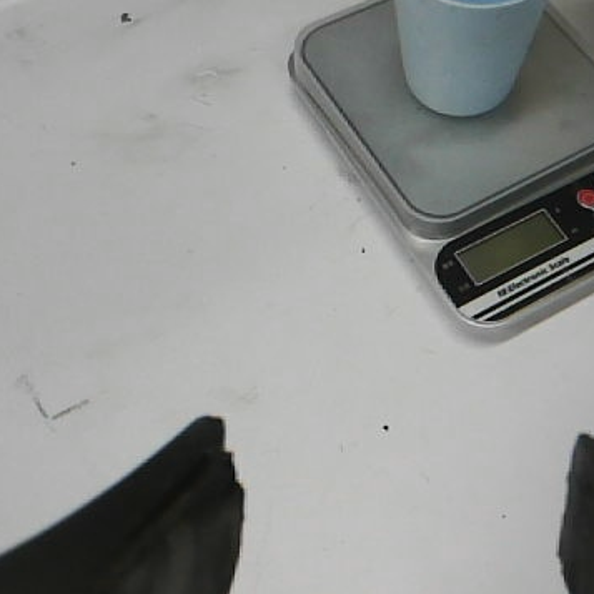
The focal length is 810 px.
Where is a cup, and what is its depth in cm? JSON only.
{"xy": [485, 45], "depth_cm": 36.1}
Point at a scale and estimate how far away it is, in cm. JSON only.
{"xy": [528, 203], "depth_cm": 40.9}
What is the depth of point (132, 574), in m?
0.083
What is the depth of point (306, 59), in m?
0.431
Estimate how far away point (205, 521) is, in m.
0.104
